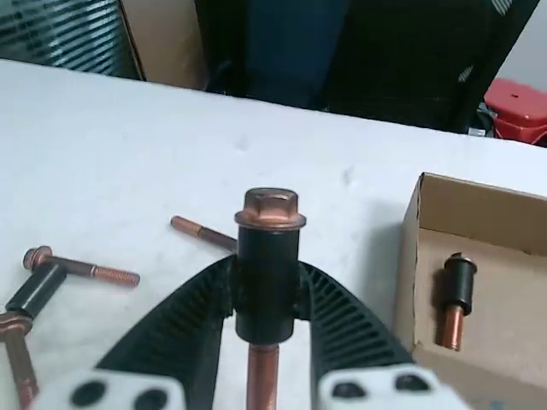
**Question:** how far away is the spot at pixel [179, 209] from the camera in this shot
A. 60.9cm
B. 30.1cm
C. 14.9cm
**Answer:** B

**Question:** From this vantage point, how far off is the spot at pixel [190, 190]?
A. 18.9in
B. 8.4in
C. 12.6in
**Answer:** C

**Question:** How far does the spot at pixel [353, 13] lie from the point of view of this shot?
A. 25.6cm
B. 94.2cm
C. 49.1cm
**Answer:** C

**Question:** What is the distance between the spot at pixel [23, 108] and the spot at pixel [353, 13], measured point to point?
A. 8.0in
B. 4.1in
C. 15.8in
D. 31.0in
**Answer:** C

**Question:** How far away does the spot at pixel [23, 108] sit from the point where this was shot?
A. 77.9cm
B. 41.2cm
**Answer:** B

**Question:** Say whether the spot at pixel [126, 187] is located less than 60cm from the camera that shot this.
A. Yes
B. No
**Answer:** A

